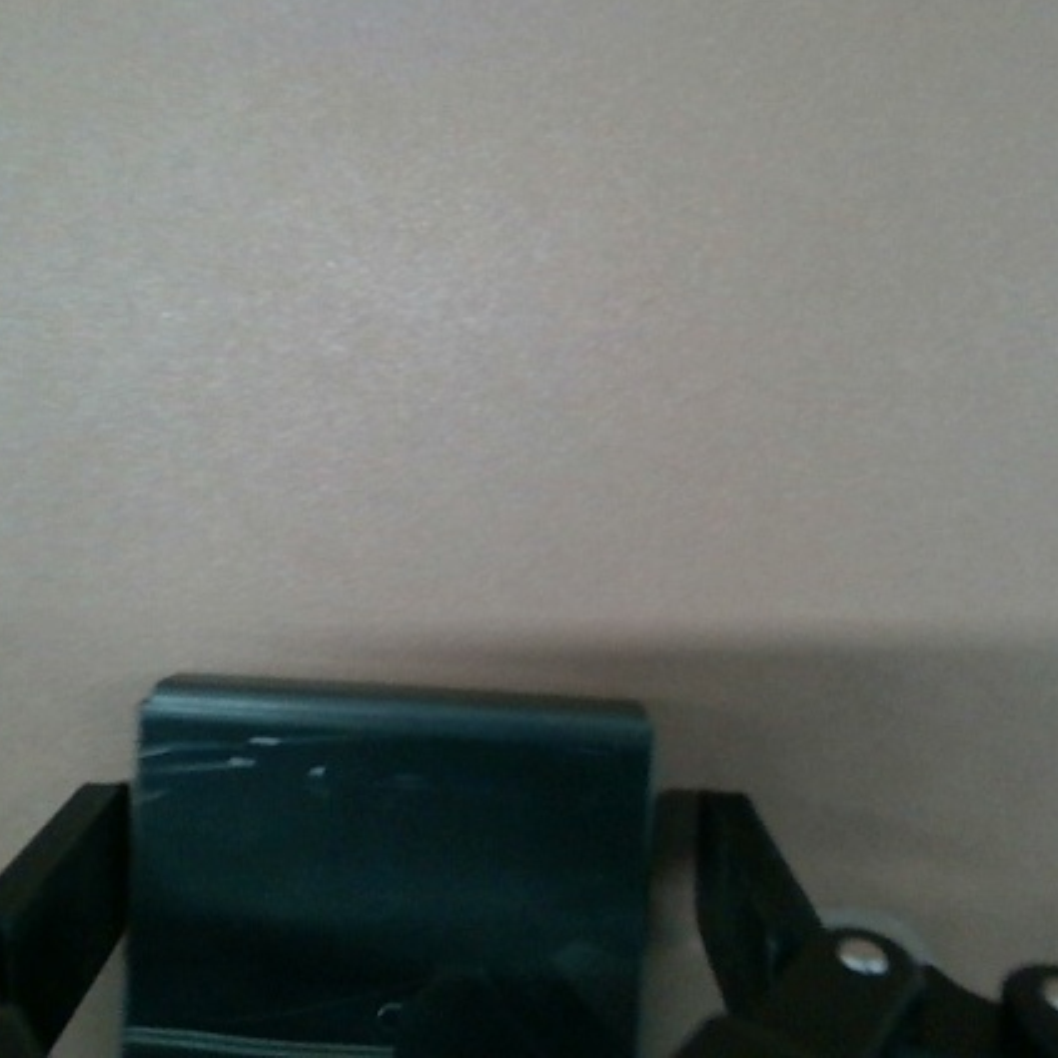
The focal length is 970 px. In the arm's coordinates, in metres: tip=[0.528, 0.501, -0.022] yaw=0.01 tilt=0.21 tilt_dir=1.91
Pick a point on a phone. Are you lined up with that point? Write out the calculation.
Phone: at (393, 859)
Where the gripper would land: (425, 813)
Error right in the picture: about -0.001 m
Error up in the picture: about 0.003 m
Picture right, in the arm's axes = (cos(yaw), sin(yaw)) = (cos(0.01), sin(0.01)) = (1.000, 0.010)
Picture up, in the arm's axes = (-sin(yaw), cos(yaw)) = (-0.010, 1.000)
Move = error right * picture right + error up * picture up = -0.001 * (1.000, 0.010) + 0.003 * (-0.010, 1.000) = (-0.001, 0.003) m
Goal = tip + move = (0.528, 0.501) + (-0.001, 0.003) = (0.527, 0.504) m
Distance to move = sqrt((-0.001)^2 + 0.003^2) = 0.003 m
Lined up (within 0.02 m)? 0.003 < 0.02, so yes
